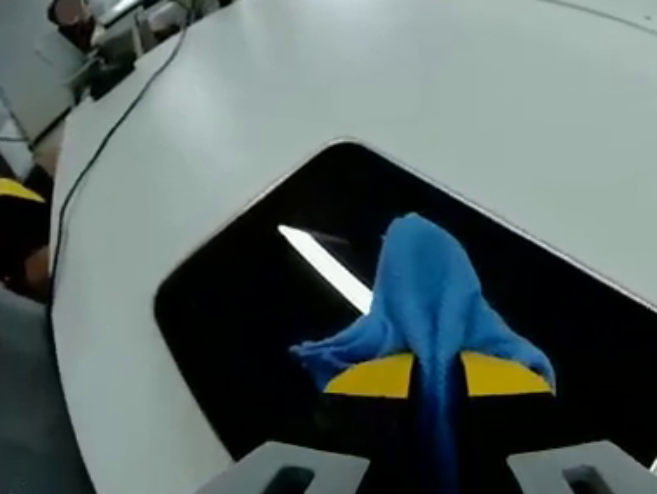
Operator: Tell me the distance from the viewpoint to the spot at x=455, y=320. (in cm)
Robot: 11.5 cm.
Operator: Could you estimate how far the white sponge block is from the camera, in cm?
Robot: Not in view.
